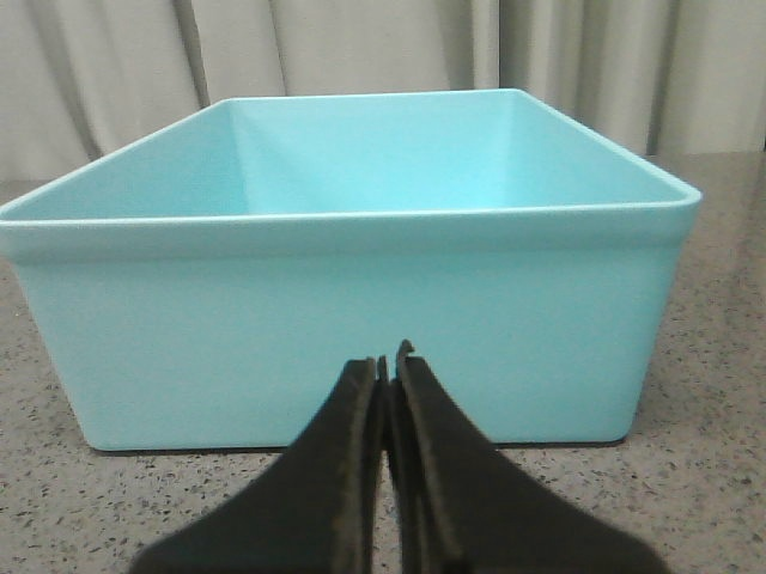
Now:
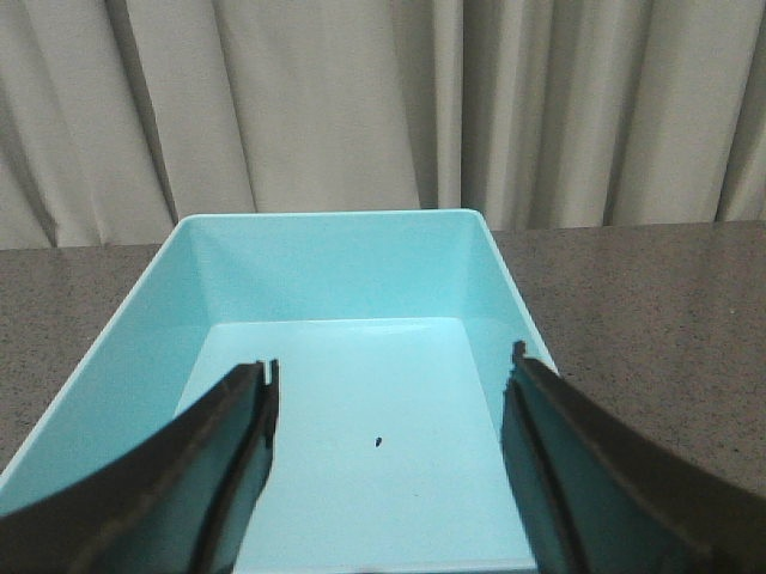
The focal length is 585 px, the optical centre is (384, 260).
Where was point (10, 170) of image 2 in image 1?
[60, 94]
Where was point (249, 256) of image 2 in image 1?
[286, 140]
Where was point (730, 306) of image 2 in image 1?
out of view
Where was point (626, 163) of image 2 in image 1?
[669, 94]
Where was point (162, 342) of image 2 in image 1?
[199, 192]
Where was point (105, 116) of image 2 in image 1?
[152, 35]
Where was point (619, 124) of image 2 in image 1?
[660, 51]
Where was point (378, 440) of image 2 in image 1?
hidden
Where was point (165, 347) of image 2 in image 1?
[203, 200]
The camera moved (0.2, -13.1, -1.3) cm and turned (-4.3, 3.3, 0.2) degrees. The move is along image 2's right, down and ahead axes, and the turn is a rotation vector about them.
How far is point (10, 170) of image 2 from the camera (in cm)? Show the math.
In image 1: (60, 94)
Lens distortion: small
Without the rotation = (60, 94) rotated by (4.3, -3.3, -0.2) degrees = (5, 40)
Parallax in y = 40 − 170 = -130 px
Pixels from centre = 40 − 260 = -220 px
Depth = (focal length × move down − pixels from centre × move ahead) ÷ parallax = (585 × (-13.1) − (-220) × (-1.3)) ÷ (-130) = (-7663.5 − 286) ÷ (-130) = -7949.5 ÷ (-130) = 61.1 cm
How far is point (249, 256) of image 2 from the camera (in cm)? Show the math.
In image 1: (286, 140)
Lens distortion: small
Without the rotation = (286, 140) rotated by (4.3, -3.3, -0.2) degrees = (248, 92)
Parallax in y = 92 − 256 = -164 px
Pixels from centre = 92 − 260 = -168 px
Depth = (focal length × move down − pixels from centre × move ahead) ÷ parallax = (585 × (-13.1) − (-168) × (-1.3)) ÷ (-164) = (-7663.5 − 218.4) ÷ (-164) = -7881.9 ÷ (-164) = 48.1 cm
